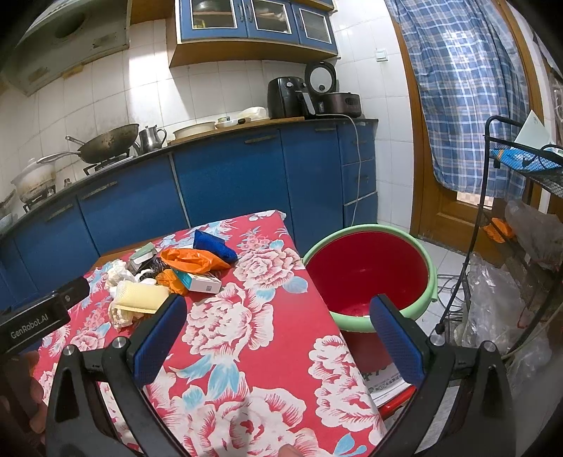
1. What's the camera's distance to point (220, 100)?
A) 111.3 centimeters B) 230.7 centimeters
A
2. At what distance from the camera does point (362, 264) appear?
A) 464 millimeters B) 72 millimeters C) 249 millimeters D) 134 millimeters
A
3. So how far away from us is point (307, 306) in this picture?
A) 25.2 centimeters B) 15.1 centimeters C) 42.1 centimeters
A
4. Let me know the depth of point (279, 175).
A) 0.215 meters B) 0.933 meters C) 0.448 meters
B
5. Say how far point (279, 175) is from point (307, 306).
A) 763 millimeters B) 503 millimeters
A
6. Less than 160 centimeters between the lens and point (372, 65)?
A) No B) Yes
B
